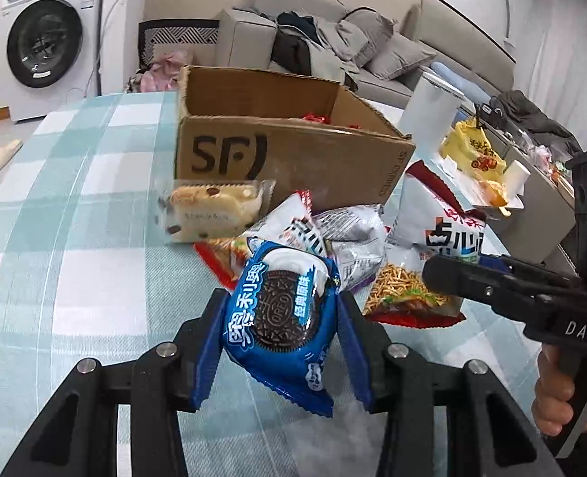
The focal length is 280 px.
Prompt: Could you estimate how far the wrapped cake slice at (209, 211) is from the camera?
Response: 7.4 inches.

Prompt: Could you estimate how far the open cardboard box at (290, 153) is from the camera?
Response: 7.6 inches.

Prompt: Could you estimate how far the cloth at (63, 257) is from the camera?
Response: 7.0 inches.

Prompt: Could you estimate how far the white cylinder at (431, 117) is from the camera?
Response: 26.4 inches.

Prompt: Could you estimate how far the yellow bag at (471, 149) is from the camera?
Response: 29.6 inches.

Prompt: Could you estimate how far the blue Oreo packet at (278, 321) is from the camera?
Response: 4.2 inches.

